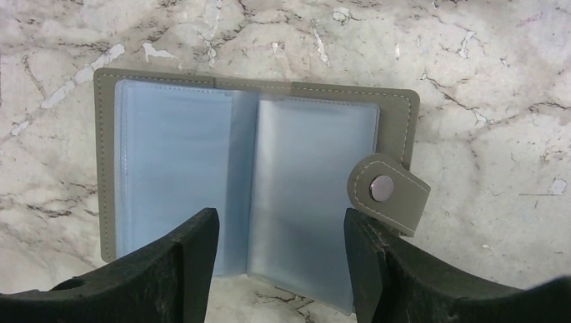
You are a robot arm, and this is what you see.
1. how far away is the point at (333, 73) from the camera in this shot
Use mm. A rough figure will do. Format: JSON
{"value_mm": 177}
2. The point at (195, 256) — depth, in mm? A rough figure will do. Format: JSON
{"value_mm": 113}
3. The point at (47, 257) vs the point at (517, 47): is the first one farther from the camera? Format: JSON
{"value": true}
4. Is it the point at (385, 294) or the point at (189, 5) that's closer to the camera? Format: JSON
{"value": "point at (385, 294)"}
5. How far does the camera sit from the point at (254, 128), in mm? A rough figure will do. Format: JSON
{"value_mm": 180}
